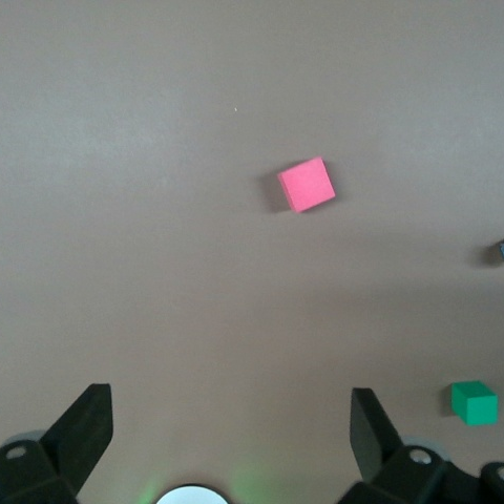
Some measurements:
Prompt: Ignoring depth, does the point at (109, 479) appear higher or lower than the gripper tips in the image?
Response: lower

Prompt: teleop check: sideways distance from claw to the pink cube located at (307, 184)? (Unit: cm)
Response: right by 7.8 centimetres

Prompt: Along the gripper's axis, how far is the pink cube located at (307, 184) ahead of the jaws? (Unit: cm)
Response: 41.1 centimetres

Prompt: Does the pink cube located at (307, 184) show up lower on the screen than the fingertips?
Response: no

